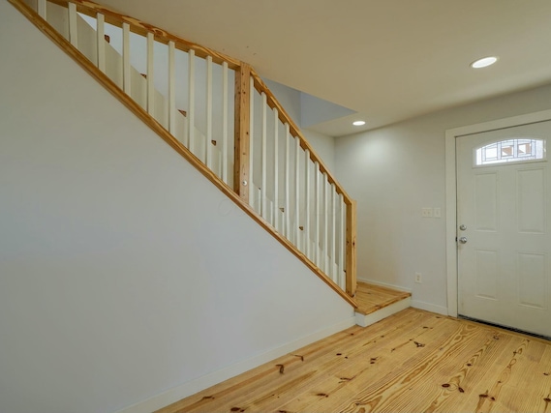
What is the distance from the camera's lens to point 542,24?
5.00ft

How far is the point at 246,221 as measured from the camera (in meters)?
1.88

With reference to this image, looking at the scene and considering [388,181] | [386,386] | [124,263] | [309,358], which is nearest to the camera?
[124,263]

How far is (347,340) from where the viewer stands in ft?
7.66

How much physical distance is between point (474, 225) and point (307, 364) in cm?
220

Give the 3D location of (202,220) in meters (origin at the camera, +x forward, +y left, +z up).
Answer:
(1.69, 0.46, -0.09)

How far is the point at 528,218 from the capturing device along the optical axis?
241cm

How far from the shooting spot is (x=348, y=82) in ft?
7.51

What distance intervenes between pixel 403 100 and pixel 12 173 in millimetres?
2971

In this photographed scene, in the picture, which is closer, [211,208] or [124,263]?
[124,263]

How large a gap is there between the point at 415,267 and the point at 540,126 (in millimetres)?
1791

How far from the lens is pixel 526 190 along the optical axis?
241 centimetres

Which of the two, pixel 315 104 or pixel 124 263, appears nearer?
pixel 124 263

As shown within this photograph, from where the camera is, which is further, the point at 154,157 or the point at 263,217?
the point at 263,217

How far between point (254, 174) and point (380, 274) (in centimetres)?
211

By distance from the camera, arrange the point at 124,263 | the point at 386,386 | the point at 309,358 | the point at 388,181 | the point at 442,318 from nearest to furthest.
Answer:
the point at 124,263, the point at 386,386, the point at 309,358, the point at 442,318, the point at 388,181

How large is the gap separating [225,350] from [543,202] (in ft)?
9.64

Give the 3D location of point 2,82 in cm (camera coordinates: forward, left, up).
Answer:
(116, 118, 54)

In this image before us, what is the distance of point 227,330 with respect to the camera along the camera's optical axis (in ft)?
5.85

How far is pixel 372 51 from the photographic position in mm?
1828

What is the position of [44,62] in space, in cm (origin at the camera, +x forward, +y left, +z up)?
(125, 108, 67)

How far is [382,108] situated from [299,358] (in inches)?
100

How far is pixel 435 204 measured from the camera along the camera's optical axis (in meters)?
2.98
